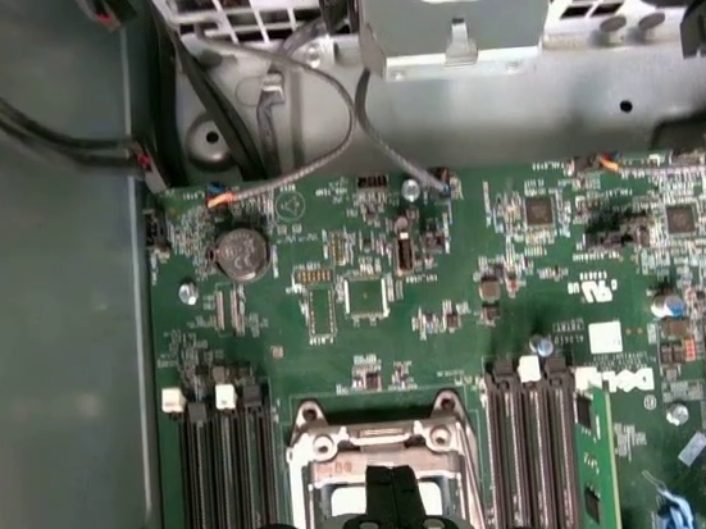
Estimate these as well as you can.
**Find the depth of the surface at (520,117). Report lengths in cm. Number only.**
22.5

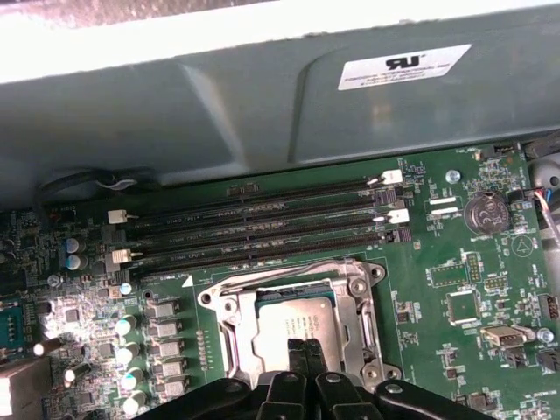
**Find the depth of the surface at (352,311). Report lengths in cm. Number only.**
18.3

